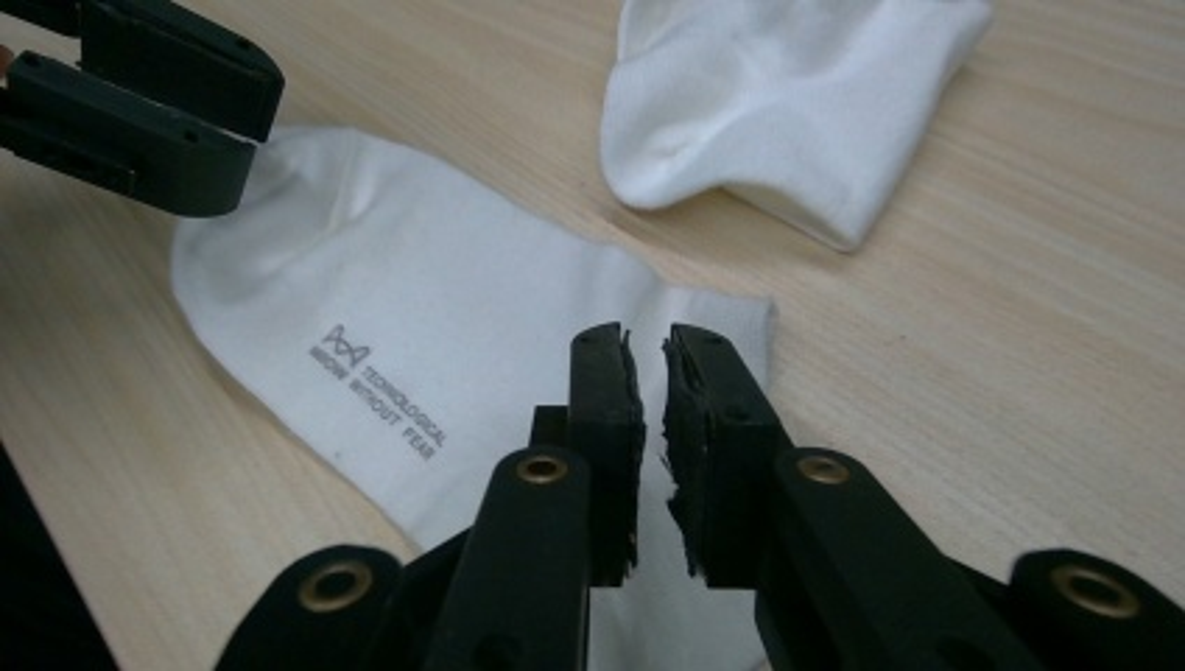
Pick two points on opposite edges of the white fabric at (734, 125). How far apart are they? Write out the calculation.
True size ≈ 7.9 cm
Edges: (605, 125), (926, 125)
Size in pixels = 926 − 605 = 321 px
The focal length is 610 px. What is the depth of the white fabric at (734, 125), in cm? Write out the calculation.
Depth = focal length × true size ÷ size in pixels = 610 × 7.9 ÷ 321 = 15.0 cm
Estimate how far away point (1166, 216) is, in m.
0.14
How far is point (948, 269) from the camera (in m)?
0.14
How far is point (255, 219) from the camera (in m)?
0.17
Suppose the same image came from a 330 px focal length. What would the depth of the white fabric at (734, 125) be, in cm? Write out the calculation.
Depth = focal length × true size ÷ size in pixels = 330 × 7.9 ÷ 321 = 8.1 cm
